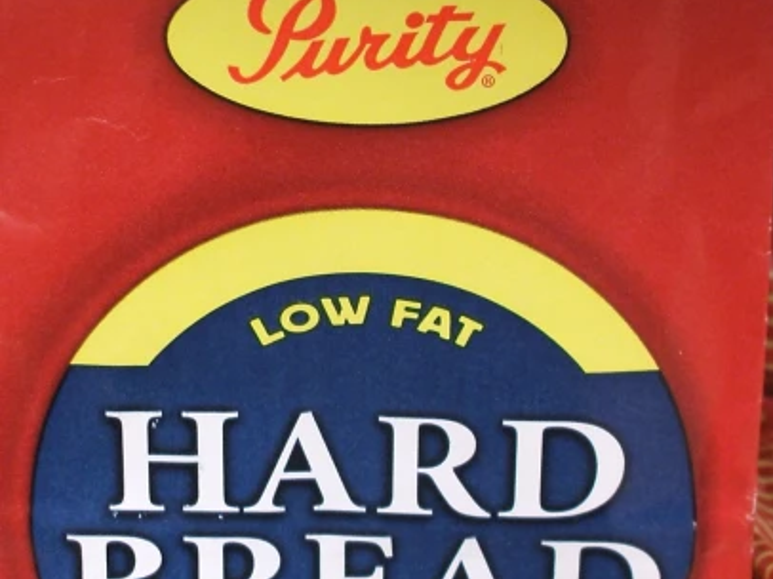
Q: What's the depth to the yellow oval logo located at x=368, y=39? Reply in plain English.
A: About 48.0 cm.
